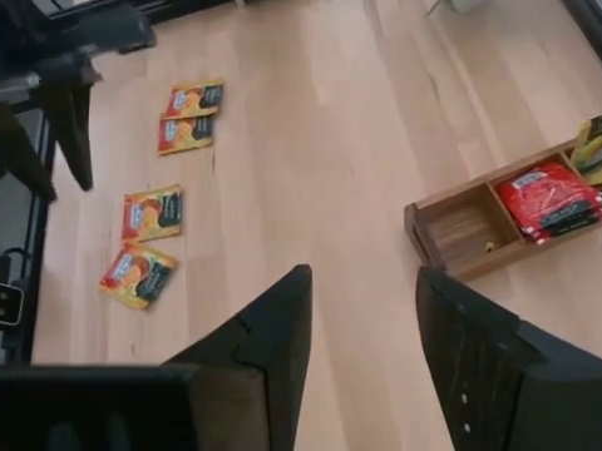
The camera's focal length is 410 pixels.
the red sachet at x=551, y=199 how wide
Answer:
~6.6 centimeters
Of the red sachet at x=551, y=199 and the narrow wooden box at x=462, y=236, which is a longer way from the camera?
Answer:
The narrow wooden box
